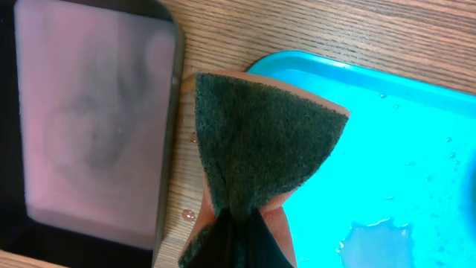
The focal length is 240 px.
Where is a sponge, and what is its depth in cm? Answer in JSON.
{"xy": [270, 127], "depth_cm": 9.0}
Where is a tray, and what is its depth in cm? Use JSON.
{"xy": [381, 212], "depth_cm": 23.9}
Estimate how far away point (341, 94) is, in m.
0.216
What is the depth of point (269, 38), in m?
0.214
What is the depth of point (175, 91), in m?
0.232
